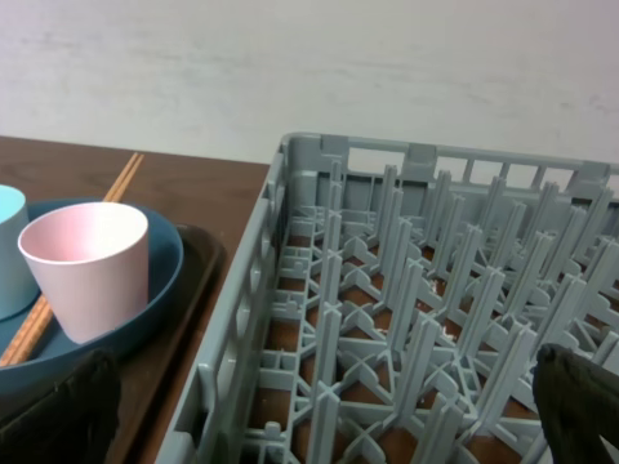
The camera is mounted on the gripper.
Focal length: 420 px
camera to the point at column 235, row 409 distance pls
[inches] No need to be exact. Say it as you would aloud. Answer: Nine inches
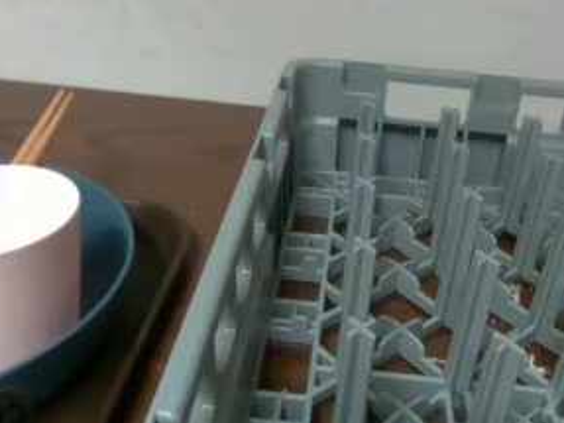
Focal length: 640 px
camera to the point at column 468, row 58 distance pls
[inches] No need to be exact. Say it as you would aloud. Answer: Twenty-two inches
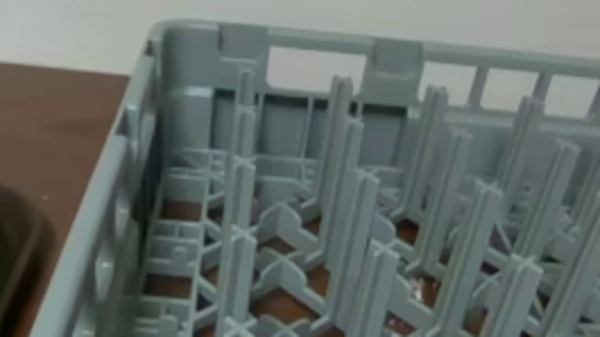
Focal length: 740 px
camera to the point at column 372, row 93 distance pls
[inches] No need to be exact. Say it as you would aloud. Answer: Seventeen inches
